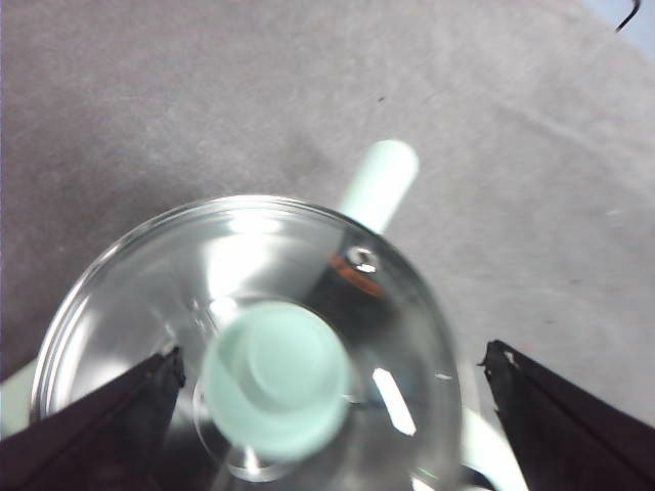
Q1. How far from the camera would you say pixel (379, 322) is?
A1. 21.7 cm.

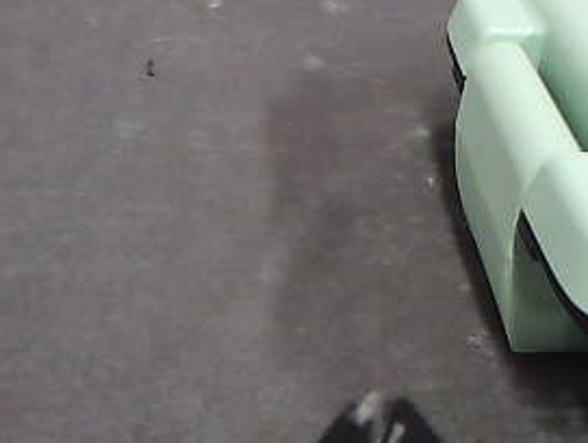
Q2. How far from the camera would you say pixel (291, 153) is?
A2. 40.2 cm.

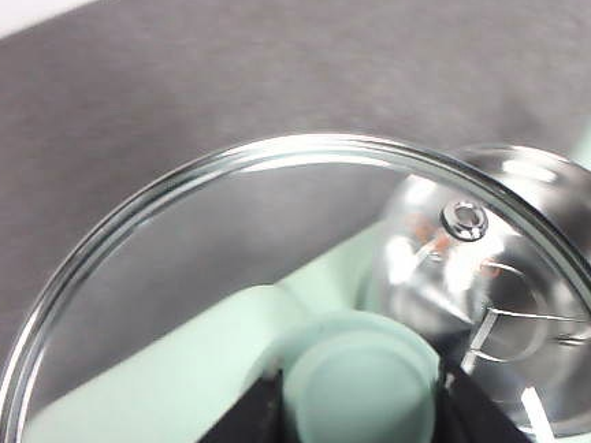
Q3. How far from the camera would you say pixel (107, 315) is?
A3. 43.6 cm.

